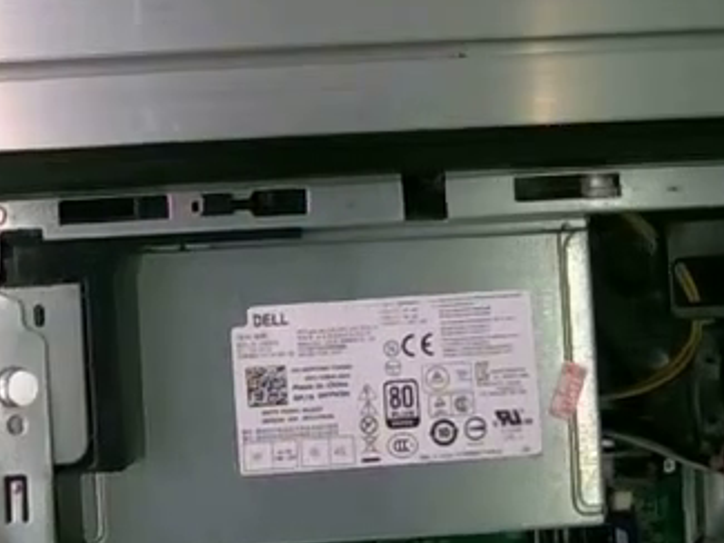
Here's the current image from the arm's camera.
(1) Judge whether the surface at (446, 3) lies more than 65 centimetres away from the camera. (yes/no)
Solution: No
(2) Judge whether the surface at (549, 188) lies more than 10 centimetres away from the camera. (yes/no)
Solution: Yes
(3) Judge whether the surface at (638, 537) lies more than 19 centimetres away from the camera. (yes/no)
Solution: Yes
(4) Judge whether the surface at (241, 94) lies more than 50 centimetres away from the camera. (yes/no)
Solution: No
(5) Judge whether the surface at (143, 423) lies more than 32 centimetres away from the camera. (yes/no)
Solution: No
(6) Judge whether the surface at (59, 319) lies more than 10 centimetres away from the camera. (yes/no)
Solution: Yes
